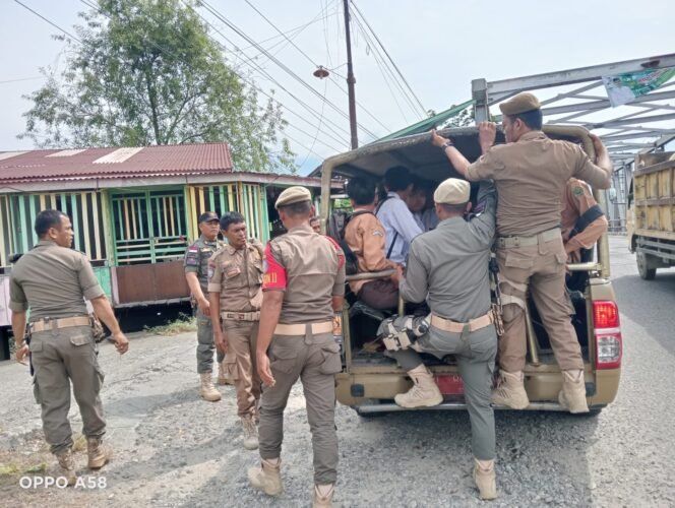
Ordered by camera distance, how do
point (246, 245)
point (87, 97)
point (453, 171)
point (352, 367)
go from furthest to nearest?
point (87, 97)
point (453, 171)
point (246, 245)
point (352, 367)

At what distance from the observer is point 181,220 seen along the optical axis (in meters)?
11.3

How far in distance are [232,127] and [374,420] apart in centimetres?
2144

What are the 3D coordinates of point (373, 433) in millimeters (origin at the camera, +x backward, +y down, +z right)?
(-4047, 1401, 282)

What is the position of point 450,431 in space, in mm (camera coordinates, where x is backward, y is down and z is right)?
(-3941, 1349, 862)

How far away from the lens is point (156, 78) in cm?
2320

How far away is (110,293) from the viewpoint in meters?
10.5

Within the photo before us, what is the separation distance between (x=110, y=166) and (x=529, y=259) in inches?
430

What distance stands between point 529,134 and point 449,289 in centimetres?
104

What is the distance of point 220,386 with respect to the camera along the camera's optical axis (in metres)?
5.66

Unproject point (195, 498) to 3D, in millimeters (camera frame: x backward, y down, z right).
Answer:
(-3260, 1538, -892)

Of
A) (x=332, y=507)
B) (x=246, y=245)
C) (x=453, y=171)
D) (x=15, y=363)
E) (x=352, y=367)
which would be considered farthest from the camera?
(x=15, y=363)

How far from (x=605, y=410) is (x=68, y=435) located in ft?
13.3

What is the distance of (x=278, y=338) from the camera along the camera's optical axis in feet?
9.80

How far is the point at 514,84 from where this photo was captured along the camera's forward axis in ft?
28.7

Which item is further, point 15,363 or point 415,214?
point 15,363

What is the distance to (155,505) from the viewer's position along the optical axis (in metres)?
3.21

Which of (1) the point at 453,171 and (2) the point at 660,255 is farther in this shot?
(2) the point at 660,255

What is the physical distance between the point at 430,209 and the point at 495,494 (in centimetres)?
270

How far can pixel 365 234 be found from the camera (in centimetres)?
365

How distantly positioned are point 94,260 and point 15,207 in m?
1.84

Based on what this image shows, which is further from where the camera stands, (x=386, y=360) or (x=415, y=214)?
(x=415, y=214)

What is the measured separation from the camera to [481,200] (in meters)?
3.29
